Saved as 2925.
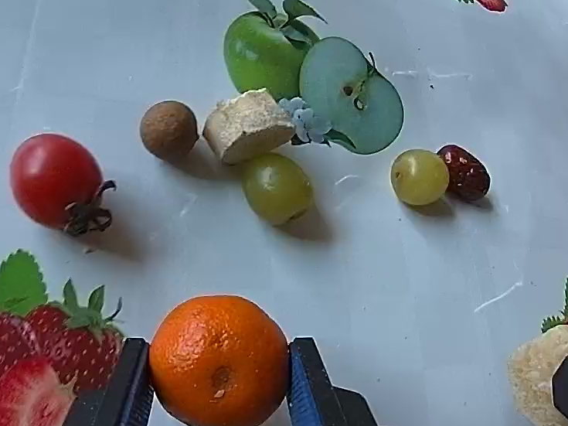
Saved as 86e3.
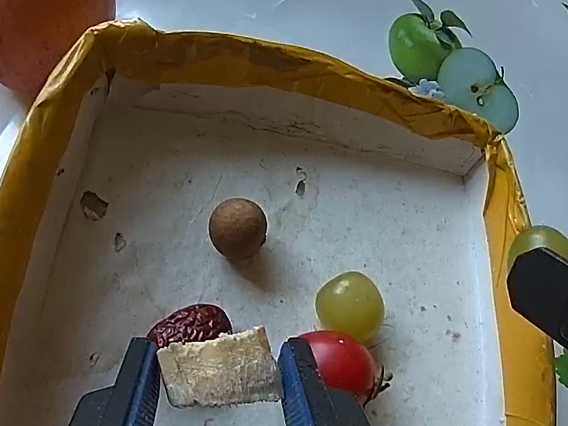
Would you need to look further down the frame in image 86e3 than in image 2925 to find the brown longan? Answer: Yes.
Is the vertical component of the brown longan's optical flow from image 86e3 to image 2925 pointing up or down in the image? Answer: Up.
